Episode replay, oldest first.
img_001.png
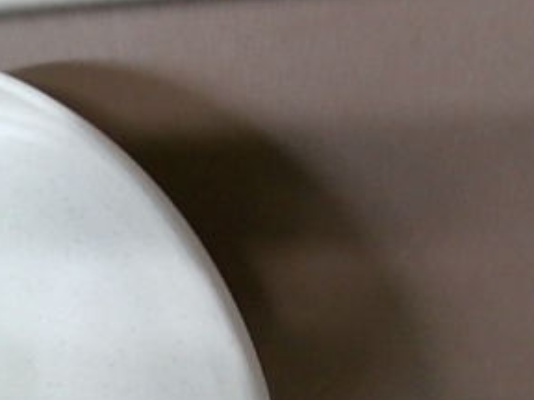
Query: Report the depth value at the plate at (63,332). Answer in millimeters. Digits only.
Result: 193
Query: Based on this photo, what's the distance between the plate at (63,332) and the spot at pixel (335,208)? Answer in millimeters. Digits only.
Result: 82
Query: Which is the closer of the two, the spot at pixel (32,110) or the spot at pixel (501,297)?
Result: spot at pixel (501,297)
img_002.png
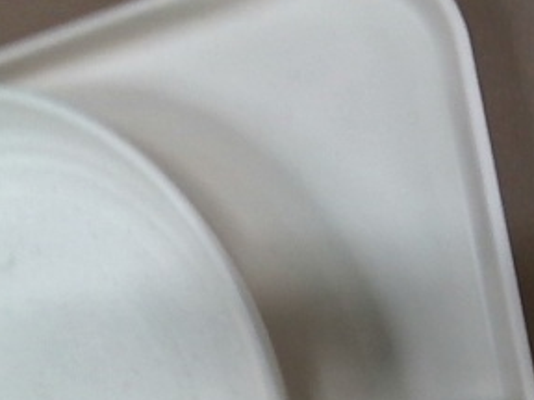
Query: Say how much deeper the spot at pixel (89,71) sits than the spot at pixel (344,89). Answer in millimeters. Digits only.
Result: 30
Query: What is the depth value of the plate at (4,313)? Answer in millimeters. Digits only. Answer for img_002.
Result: 198
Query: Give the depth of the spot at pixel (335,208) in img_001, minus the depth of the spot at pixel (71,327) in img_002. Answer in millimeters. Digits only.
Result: -25
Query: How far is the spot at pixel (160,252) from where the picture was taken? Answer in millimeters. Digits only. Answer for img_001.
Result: 175
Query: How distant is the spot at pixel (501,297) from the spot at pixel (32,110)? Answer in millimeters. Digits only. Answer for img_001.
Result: 115
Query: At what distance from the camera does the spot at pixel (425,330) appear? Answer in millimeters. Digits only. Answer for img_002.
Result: 152
